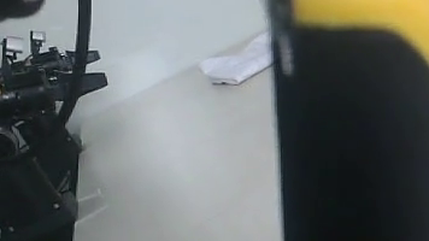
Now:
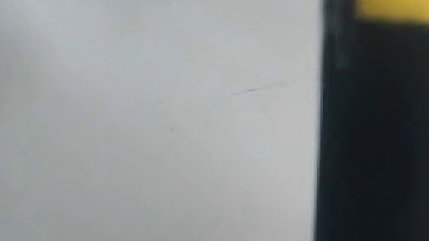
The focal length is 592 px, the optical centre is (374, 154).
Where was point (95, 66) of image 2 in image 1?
[224, 216]
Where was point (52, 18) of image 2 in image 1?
[191, 169]
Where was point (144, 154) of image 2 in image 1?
out of view
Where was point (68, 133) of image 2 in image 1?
out of view
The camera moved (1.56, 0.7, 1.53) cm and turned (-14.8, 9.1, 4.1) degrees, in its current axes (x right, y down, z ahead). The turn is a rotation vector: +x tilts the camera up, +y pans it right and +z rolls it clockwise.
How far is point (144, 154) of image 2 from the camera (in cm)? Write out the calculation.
Same point in image 1: out of view, so can't triangulate
Estimated depth ~ 48.8 cm
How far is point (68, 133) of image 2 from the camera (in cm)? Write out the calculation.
Same point in image 1: out of view, so can't triangulate
Estimated depth ~ 56.6 cm
